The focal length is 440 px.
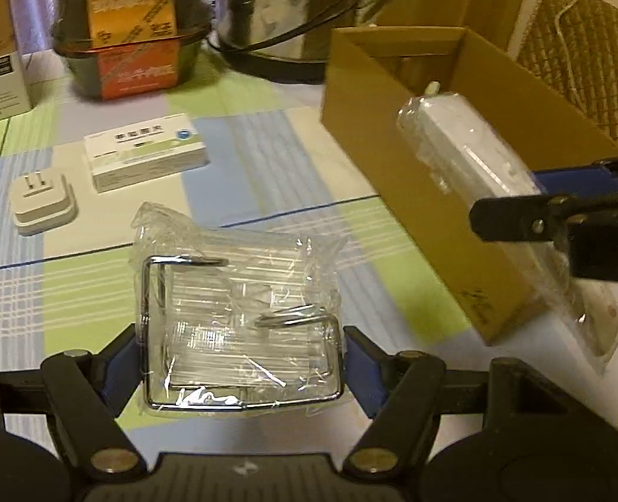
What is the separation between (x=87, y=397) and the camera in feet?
0.25

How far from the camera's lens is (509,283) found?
0.32 meters

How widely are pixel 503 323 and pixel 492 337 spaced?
2.3 centimetres

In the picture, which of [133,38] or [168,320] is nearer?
[168,320]

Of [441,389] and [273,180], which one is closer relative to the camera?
[441,389]

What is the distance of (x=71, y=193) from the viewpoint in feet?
1.30

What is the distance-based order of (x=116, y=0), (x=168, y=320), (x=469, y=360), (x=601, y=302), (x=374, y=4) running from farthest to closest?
(x=374, y=4) > (x=116, y=0) > (x=469, y=360) > (x=601, y=302) > (x=168, y=320)

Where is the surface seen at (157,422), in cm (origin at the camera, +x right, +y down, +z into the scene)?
(-10.3, 12.2, 28.3)

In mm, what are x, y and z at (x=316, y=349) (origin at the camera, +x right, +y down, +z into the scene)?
(3, 32, 143)

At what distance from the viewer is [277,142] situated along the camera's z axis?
50.1 cm

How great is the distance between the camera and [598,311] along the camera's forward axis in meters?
0.16

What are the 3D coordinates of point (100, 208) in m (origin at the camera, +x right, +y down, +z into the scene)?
(-0.203, -0.040, 0.399)

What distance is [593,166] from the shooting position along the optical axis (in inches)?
7.12

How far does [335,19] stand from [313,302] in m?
0.50

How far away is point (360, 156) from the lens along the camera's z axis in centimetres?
47.6

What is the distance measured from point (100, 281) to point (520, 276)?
33.9 centimetres

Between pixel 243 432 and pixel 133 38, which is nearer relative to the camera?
pixel 243 432

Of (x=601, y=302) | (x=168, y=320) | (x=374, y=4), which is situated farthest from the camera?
(x=374, y=4)

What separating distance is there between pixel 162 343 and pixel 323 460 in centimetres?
8.2

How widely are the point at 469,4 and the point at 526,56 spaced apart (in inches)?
7.30

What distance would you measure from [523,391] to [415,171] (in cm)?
32.9

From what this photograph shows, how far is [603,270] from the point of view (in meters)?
0.12

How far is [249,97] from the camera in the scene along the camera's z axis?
1.816 ft
